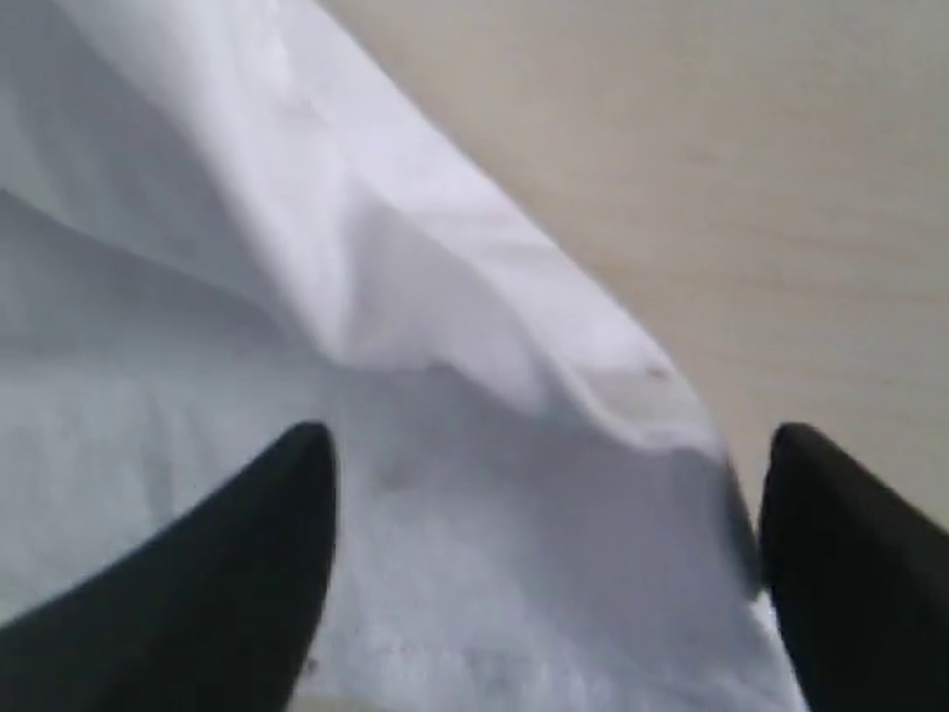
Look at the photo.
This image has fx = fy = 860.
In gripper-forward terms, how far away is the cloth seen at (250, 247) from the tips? 1.1 in.
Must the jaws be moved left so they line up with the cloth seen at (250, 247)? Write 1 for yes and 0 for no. 1
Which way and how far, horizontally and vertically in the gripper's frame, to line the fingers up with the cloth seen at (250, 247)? Left by 1.9 in, up by 1.0 in.
